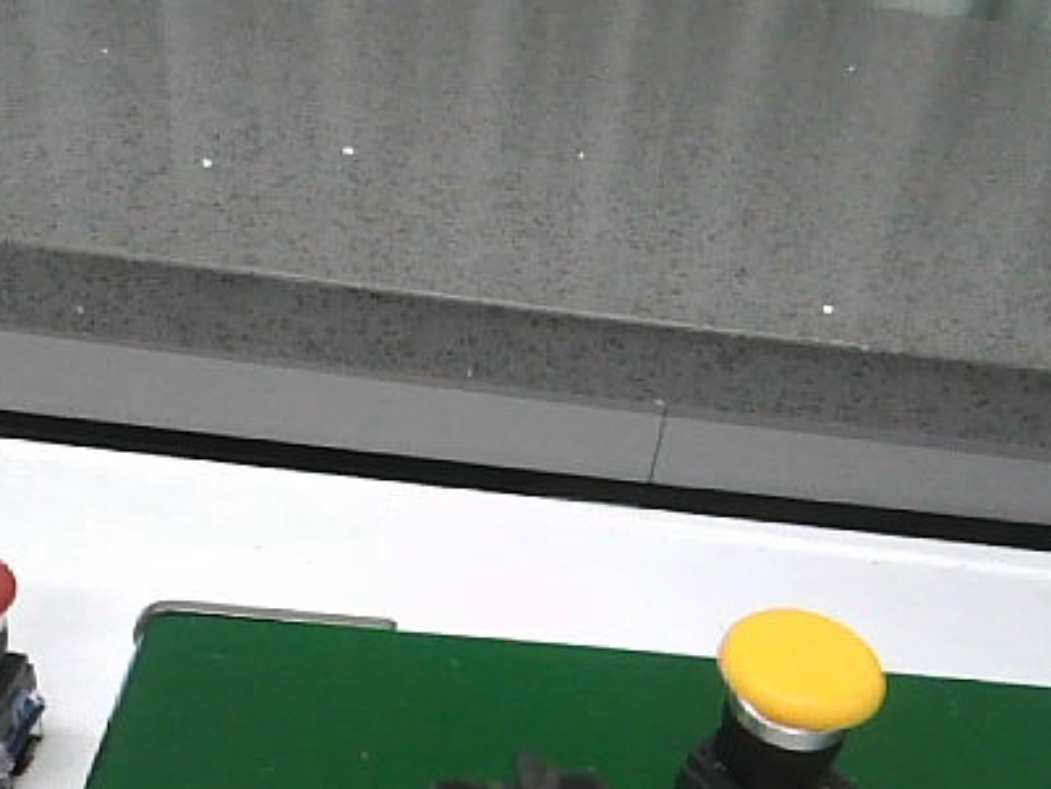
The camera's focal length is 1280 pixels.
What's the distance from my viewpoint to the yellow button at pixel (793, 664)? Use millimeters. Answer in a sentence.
Seen from the camera, the yellow button at pixel (793, 664) lies at a depth of 302 mm.

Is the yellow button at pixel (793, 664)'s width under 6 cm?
yes

